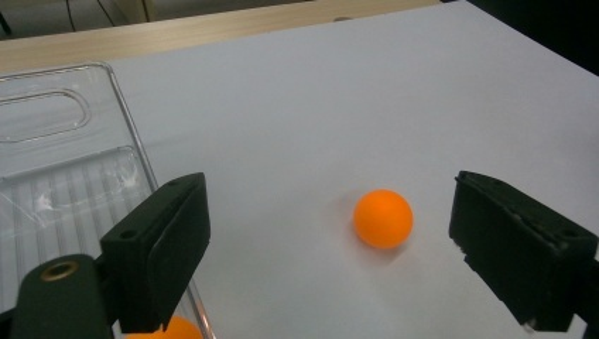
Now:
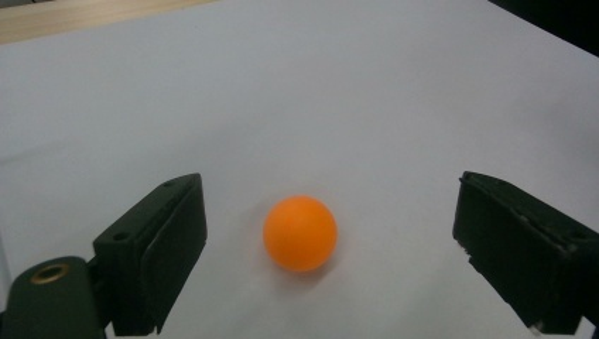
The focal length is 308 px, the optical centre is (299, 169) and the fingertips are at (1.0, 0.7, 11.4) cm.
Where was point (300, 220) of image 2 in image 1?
[383, 208]
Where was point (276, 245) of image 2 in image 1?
[363, 226]
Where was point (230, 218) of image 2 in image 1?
[323, 204]
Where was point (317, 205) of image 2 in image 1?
[397, 197]
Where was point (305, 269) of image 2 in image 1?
[386, 247]
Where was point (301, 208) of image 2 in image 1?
[384, 199]
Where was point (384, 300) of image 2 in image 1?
[445, 280]
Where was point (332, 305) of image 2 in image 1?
[405, 279]
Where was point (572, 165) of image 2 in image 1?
out of view
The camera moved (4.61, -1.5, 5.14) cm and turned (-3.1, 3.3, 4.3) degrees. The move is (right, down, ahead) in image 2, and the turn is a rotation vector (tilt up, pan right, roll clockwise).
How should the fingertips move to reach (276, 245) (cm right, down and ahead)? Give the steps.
Match in image 1: (363, 226)
Lens distortion: small
Without the rotation = (363, 226) rotated by (3.1, -3.3, -4.3) degrees = (348, 204)
Shift in x = 348 - 276 = 72 px
Pixels from centre = 348 - 299 = 49 px
Depth = (focal length × move right - pixels from centre × move ahead) / shift = (308 × 4.61 - 49 × 5.14) / 72 = (1419.88 - 251.86) / 72 = 1168.02 / 72 = 16.2 cm
Right of the camera = (x - centre x) × depth / focal length = (276 - 299) × 16.2 / 308 = -1.2 cm
Down from the camera = (y - centre y) × depth / focal length = (245 - 169) × 16.2 / 308 = 4.0 cm
From the fingertips = (right, down, depth) - fingertips = (-1.2, 4.0, 16.2) - (1.0, 0.7, 11.4) = (-2.2, 3.3, 4.8) cm
Between the fingers? no
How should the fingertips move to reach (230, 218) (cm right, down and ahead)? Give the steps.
Match in image 1: (323, 204)
Lens distortion: small
Without the rotation = (323, 204) rotated by (3.1, -3.3, -4.3) degrees = (307, 186)
Shift in x = 307 - 230 = 77 px
Pixels from centre = 307 - 299 = 8 px
Depth = (focal length × move right - pixels from centre × move ahead) / shift = (308 × 4.61 - 8 × 5.14) / 77 = (1419.88 - 41.12) / 77 = 1378.76 / 77 = 17.9 cm
Right of the camera = (x - centre x) × depth / focal length = (230 - 299) × 17.9 / 308 = -4.0 cm
Down from the camera = (y - centre y) × depth / focal length = (218 - 169) × 17.9 / 308 = 2.8 cm
From the fingertips = (right, down, depth) - fingertips = (-4.0, 2.8, 17.9) - (1.0, 0.7, 11.4) = (-5.0, 2.1, 6.5) cm
Between the fingers? no
